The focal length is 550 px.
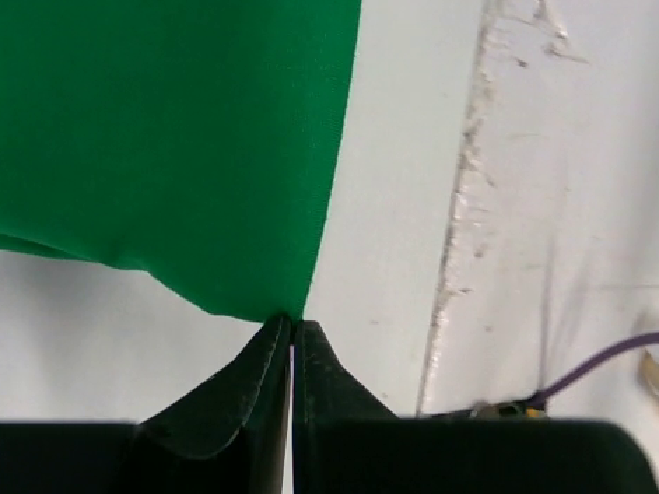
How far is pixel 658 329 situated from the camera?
453 millimetres

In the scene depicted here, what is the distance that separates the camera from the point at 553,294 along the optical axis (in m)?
0.372

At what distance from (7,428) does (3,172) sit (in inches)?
7.13

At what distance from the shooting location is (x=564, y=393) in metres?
0.403

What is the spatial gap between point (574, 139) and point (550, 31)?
69 millimetres

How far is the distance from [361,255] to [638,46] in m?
0.240

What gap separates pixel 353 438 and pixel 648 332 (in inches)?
19.34

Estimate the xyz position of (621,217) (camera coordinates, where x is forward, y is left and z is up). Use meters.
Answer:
(0.393, -0.208, 0.021)

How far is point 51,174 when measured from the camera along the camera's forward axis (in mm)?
188

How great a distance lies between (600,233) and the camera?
1.261ft

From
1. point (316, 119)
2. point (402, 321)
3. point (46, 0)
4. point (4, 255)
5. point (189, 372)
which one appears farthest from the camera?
point (402, 321)

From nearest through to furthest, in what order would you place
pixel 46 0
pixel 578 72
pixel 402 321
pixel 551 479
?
1. pixel 551 479
2. pixel 46 0
3. pixel 402 321
4. pixel 578 72

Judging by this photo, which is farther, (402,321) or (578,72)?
(578,72)

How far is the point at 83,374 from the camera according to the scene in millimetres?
224

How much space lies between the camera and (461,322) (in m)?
0.332

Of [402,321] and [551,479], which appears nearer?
[551,479]

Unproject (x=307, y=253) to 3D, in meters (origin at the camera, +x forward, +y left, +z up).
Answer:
(0.158, 0.007, -0.002)

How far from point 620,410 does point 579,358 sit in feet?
0.290

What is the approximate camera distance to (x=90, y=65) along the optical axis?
0.604 feet

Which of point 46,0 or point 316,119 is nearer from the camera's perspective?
point 316,119

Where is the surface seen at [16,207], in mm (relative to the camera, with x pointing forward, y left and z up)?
(187, 109, 14)

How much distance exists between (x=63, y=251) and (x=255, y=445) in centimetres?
16.8

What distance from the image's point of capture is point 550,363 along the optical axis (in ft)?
1.266
